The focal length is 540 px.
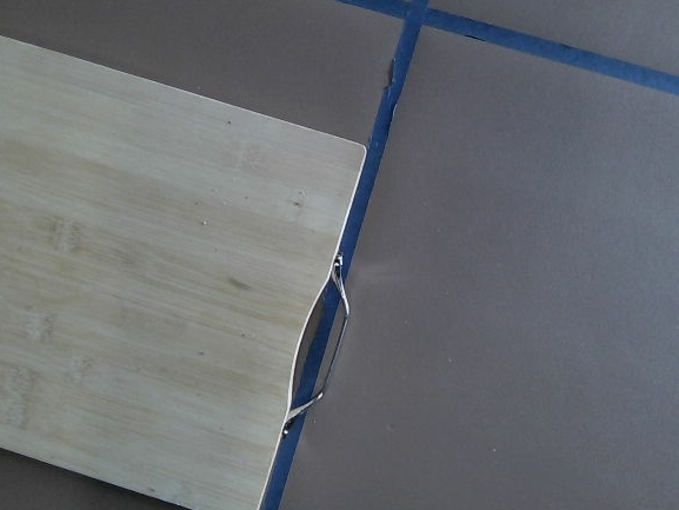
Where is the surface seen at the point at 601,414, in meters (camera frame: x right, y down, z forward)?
(0.160, 0.097, 0.335)

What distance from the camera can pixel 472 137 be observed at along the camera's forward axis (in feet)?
1.076

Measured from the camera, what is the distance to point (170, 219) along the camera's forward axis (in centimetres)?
32.4

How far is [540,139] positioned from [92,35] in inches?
10.97

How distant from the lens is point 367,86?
0.328 metres

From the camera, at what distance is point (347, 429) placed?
33.9 centimetres

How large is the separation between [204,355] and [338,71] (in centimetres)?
18.9

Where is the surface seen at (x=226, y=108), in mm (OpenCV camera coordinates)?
(-67, -86, 322)

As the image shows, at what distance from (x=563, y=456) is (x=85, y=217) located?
326 millimetres

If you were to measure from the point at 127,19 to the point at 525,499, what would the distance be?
0.383 m

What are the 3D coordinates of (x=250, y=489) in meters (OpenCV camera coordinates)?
(-0.055, 0.143, 0.331)

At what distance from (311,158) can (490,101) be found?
112 millimetres

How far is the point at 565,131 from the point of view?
327 mm

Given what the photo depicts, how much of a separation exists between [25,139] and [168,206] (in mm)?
97

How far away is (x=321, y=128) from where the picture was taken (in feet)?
1.082

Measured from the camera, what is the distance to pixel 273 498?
0.341 meters

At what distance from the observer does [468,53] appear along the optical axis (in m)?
0.326

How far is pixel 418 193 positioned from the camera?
331mm
